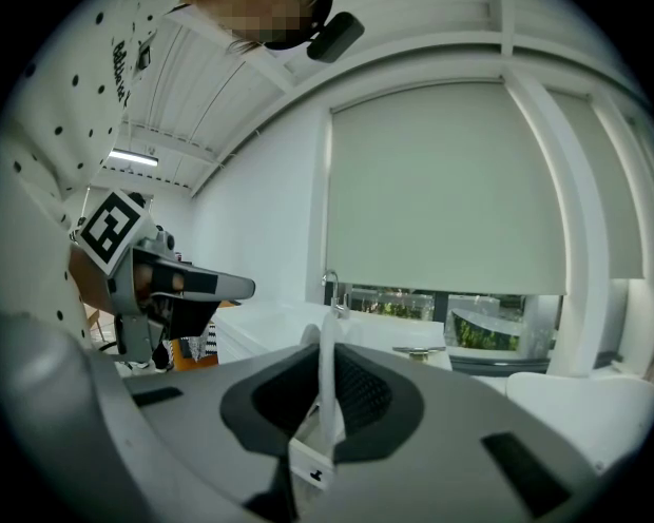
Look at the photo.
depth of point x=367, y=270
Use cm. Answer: 95.2 cm
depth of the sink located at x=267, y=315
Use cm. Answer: 78.6 cm
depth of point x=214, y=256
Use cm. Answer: 193.0 cm
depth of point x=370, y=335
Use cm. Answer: 62.7 cm
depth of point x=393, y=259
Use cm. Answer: 86.9 cm
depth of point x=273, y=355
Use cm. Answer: 8.2 cm
